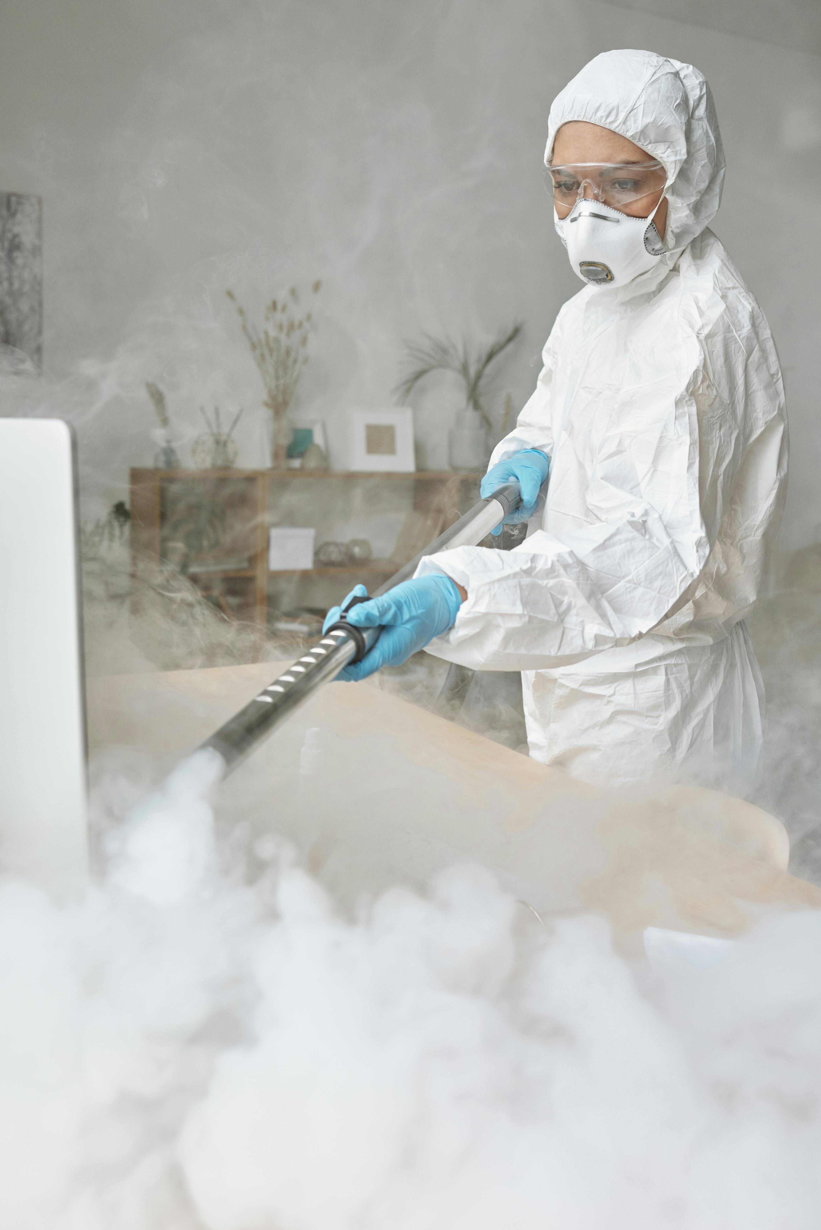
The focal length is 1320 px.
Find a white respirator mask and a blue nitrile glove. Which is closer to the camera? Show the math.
White respirator mask: pixel (608, 242), depth ≈ 159.6 cm
Blue nitrile glove: pixel (400, 620), depth ≈ 138.1 cm
Comparison: 138.1 < 159.6
Answer: blue nitrile glove
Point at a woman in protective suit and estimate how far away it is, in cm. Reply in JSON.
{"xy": [627, 459], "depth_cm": 152.6}
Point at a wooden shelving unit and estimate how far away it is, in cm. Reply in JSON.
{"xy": [254, 514], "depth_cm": 348.1}
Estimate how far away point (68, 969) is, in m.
1.113
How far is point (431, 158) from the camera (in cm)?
357.9
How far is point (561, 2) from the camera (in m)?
3.568
